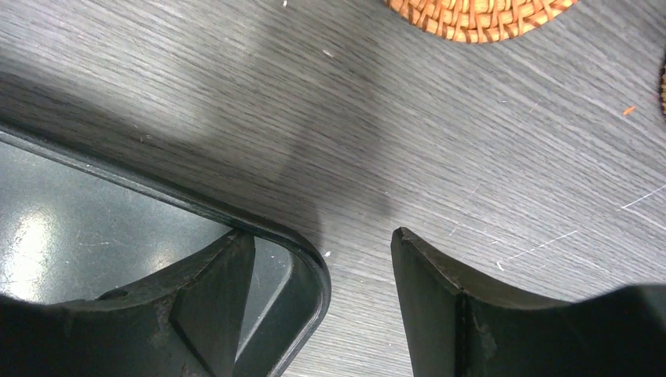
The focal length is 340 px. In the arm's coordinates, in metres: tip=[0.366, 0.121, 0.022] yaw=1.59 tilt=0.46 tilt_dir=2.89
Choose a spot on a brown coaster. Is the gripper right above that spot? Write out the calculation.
Brown coaster: at (473, 21)
Going straight down, the gripper lands at: (319, 223)
Error right in the image ≈ 0.054 m
Error up in the image ≈ 0.084 m
Image right, in the arm's axes = (cos(yaw), sin(yaw)) = (cos(1.59), sin(1.59)) = (-0.019, 1.000)
Image up, in the arm's axes = (-sin(yaw), cos(yaw)) = (-1.000, -0.019)
Move = error right · image right + error up · image up = 0.054 · (-0.019, 1.000) + 0.084 · (-1.000, -0.019) = (-0.085, 0.052) m
Target = tip + move = (0.366, 0.121) + (-0.085, 0.052) = (0.281, 0.173) m
Distance to move = √((-0.085)² + 0.052²) = 0.100 m
Lined up (within 0.02 m)? 0.100 ≥ 0.02, so no
